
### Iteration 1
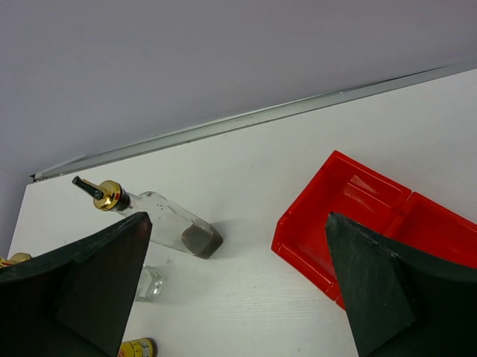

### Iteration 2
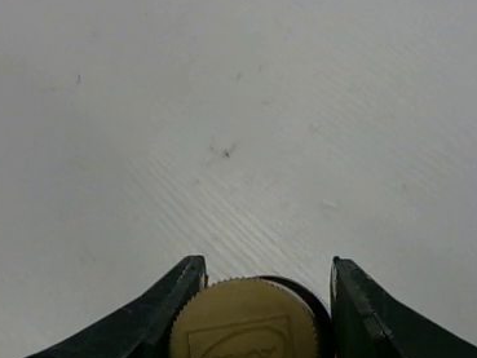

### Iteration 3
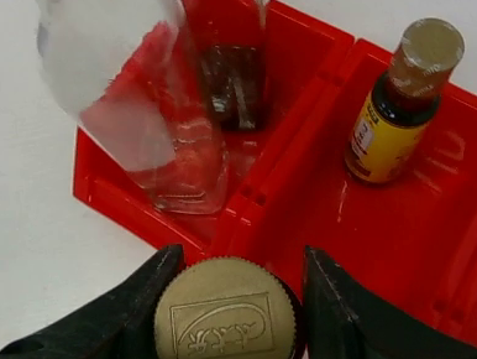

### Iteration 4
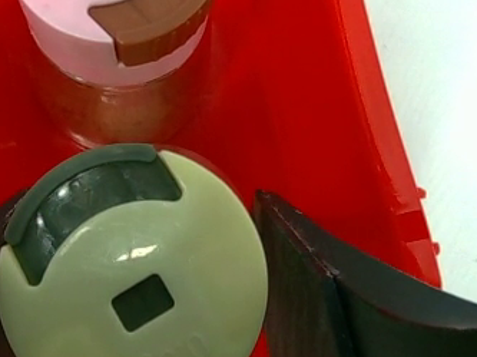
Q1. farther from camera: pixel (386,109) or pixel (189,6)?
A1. pixel (386,109)

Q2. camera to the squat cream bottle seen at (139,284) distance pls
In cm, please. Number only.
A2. 9.2

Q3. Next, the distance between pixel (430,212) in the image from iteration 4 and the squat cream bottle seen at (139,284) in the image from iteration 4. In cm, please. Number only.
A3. 16.7

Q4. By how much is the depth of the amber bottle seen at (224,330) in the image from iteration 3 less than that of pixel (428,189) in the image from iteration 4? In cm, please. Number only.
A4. 14.9

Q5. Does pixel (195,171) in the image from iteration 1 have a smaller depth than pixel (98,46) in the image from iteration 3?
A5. No.

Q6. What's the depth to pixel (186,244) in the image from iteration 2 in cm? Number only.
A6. 25.1

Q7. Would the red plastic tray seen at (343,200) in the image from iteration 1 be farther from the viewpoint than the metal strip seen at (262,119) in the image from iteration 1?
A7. No.

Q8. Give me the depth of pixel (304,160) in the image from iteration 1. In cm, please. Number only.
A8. 53.4

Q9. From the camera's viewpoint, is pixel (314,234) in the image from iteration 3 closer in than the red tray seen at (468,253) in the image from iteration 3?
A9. No.

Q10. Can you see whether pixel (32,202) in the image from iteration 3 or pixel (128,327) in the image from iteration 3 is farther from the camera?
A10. pixel (32,202) in the image from iteration 3

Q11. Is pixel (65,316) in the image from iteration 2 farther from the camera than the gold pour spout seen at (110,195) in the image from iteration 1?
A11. No.

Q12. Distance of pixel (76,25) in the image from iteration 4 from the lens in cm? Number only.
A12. 10.6

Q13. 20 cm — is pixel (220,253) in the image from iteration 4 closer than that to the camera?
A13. Yes.

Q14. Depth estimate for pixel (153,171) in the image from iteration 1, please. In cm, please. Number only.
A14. 65.8

